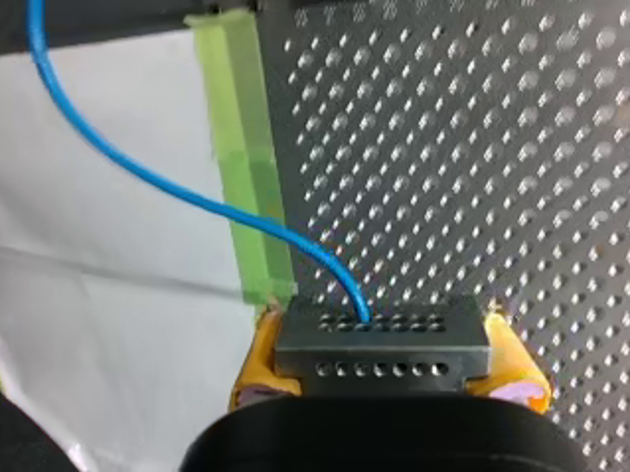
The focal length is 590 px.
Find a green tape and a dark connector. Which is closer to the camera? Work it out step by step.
Green tape: pixel (243, 149), depth ≈ 42.5 cm
Dark connector: pixel (382, 334), depth ≈ 11.1 cm
Depths: 11.1 < 42.5
Closer to the camera: dark connector
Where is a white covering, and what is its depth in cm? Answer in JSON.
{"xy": [79, 297], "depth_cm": 56.6}
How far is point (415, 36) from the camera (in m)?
0.349
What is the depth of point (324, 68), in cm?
37.9
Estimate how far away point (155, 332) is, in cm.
54.0
